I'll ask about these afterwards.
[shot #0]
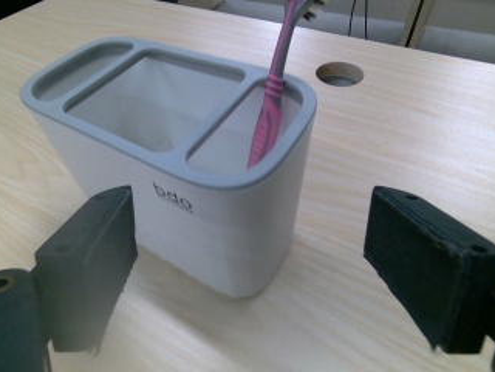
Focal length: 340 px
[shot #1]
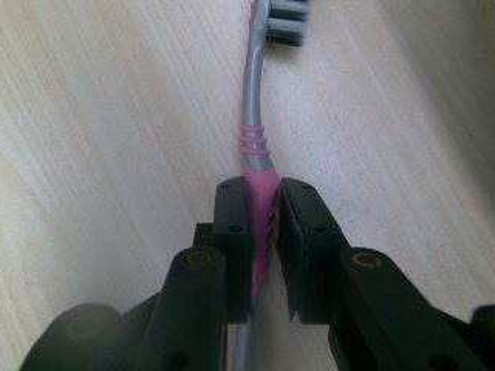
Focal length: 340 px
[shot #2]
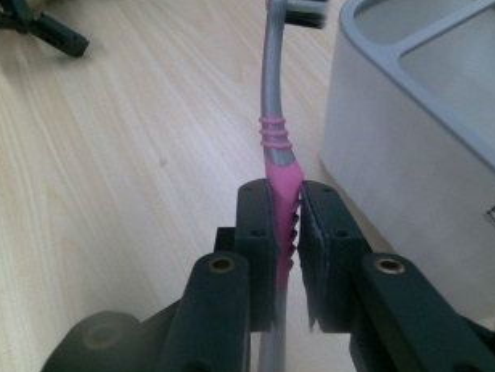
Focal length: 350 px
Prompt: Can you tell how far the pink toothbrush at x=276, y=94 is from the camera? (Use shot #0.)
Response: About 0.158 m.

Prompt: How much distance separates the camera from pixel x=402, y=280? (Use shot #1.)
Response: About 0.065 m.

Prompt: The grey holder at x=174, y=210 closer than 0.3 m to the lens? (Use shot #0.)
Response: Yes.

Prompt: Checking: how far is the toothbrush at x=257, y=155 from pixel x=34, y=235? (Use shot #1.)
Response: About 0.082 m.

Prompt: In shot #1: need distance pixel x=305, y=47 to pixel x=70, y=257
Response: About 0.107 m.

